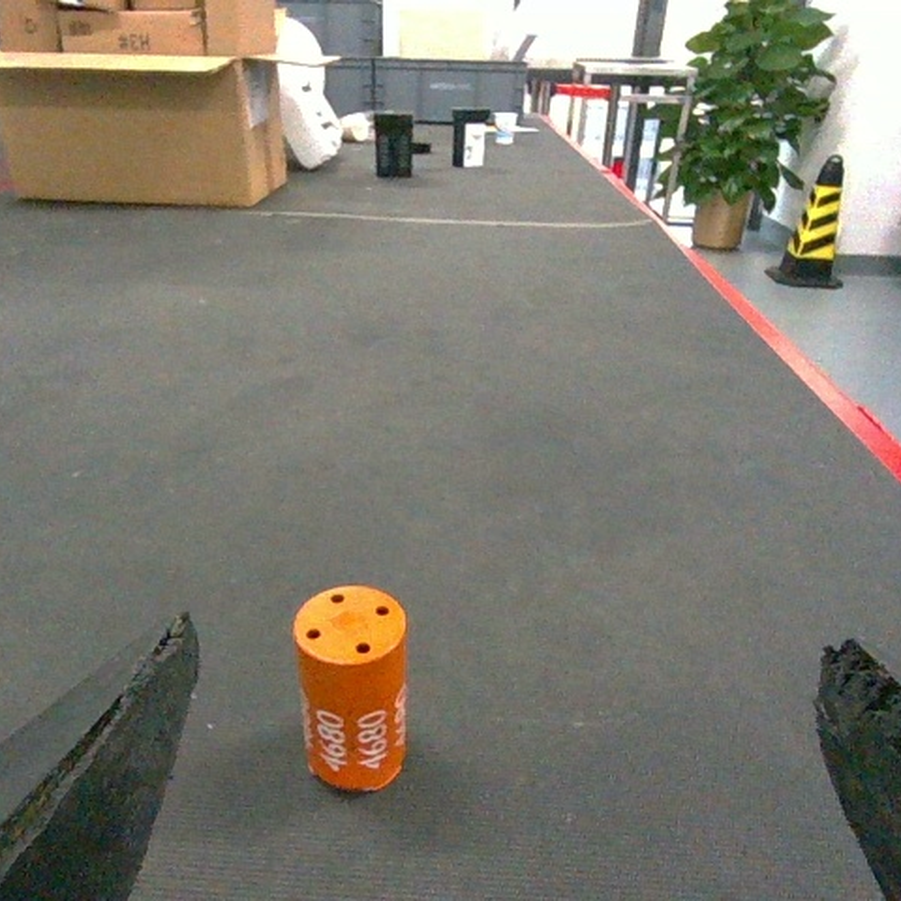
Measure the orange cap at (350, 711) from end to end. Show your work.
Actual span ≈ 8.8 cm
Endpoints: (350, 586), (350, 789)
Span in the image = 789 − 586 = 203 px
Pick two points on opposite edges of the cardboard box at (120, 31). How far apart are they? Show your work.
Actual span ≈ 25.8 cm
Endpoints: (61, 31), (203, 31)
Span in the image = 203 − 61 = 142 px
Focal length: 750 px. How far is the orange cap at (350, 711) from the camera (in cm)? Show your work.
Depth = focal length × actual span / span in the image = 750 × 8.8 / 203 = 32.5 cm
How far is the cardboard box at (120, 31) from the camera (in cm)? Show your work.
Depth = focal length × actual span / span in the image = 750 × 25.8 / 142 = 136.3 cm
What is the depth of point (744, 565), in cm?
47.3
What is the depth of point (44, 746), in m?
0.071
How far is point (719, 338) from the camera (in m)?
0.848
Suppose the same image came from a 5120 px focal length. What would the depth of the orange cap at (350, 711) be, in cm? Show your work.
Depth = focal length × actual span / span in the image = 5120 × 8.8 / 203 = 222.0 cm
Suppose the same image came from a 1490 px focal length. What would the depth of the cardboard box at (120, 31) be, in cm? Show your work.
Depth = focal length × actual span / span in the image = 1490 × 25.8 / 142 = 270.7 cm
